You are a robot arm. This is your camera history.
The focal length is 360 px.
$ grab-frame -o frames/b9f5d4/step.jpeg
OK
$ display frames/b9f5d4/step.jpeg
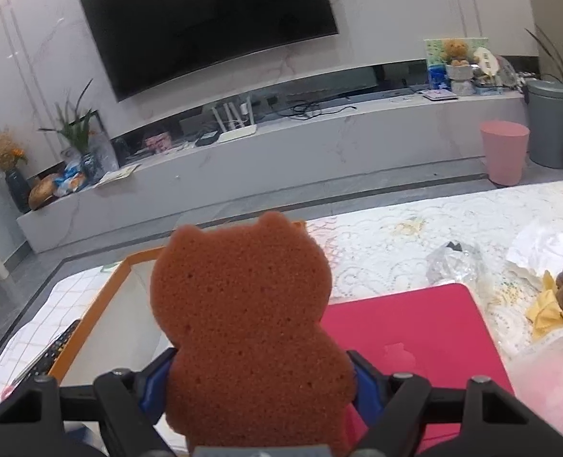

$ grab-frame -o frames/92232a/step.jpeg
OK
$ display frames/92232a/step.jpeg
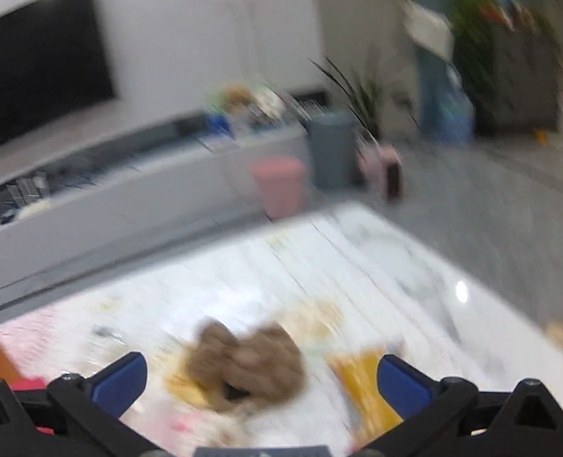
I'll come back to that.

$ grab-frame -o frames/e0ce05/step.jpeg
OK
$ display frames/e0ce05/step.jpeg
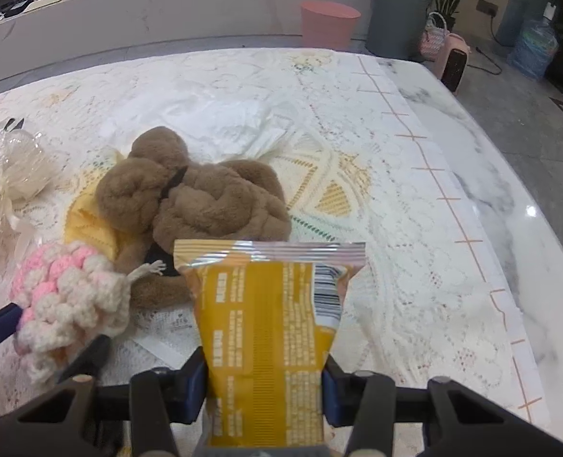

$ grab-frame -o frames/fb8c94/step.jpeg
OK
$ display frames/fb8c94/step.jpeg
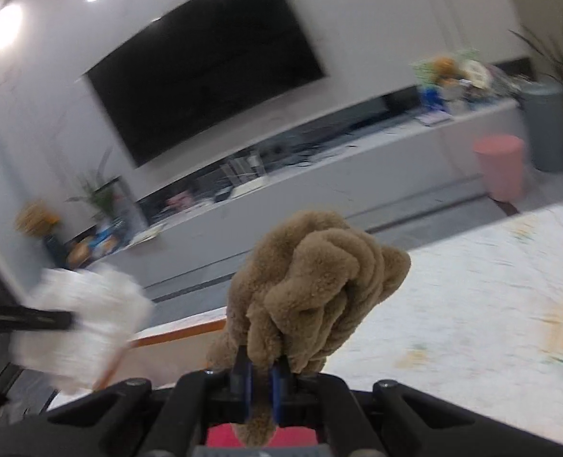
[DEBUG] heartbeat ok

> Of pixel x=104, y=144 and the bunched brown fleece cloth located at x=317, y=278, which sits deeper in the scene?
pixel x=104, y=144
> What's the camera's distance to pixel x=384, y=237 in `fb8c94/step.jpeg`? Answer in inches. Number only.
58.2
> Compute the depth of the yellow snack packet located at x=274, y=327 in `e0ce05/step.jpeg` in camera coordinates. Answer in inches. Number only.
4.7
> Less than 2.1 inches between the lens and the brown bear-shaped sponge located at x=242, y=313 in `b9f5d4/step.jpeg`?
nope
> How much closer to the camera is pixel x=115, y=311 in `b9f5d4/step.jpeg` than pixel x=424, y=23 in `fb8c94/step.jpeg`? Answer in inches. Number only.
46.1
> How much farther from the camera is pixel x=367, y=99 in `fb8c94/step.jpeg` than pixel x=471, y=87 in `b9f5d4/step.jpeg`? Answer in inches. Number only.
9.6
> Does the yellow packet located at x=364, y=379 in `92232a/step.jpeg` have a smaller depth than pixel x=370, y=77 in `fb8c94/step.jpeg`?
yep
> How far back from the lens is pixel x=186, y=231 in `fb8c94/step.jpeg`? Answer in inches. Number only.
76.0
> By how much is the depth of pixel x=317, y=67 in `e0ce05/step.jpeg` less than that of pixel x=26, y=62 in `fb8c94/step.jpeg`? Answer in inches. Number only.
52.4
